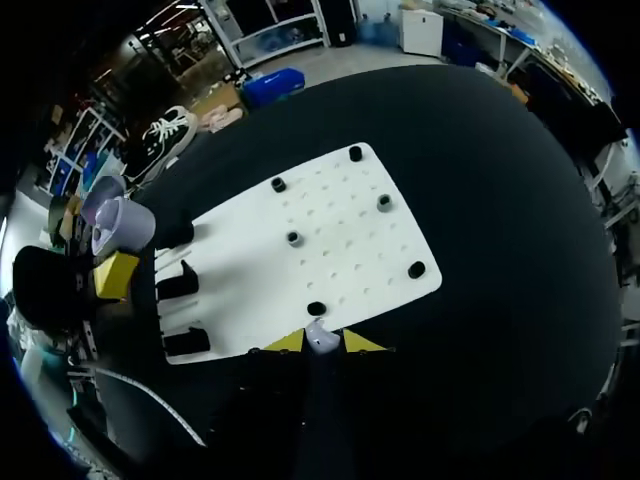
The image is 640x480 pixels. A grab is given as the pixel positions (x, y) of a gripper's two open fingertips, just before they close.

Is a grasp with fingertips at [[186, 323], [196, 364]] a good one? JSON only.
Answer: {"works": true}

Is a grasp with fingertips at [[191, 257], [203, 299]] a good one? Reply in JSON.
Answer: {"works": true}

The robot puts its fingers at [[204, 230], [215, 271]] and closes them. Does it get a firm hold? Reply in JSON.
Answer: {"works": false, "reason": "slips"}

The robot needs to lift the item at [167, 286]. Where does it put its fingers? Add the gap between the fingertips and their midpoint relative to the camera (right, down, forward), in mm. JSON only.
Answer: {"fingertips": [[175, 263], [182, 318]], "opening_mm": 63, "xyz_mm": [-158, 42, 186]}

